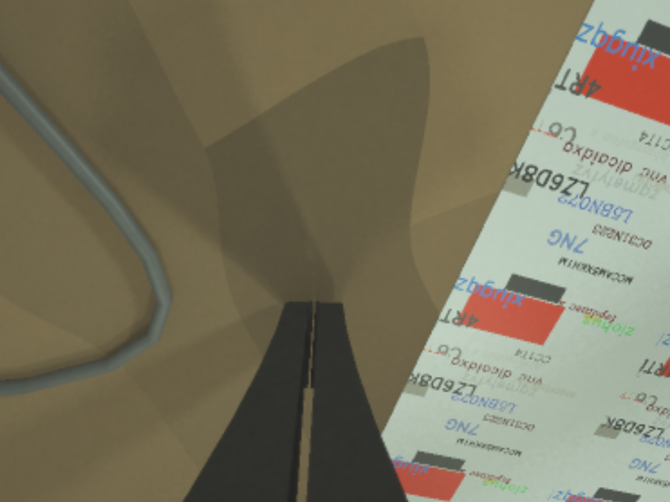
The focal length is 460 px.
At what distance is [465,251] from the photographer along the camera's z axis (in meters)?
0.127

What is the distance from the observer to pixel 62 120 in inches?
4.00

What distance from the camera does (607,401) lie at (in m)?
0.158

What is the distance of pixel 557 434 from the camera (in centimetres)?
16.3

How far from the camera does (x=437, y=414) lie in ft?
0.509
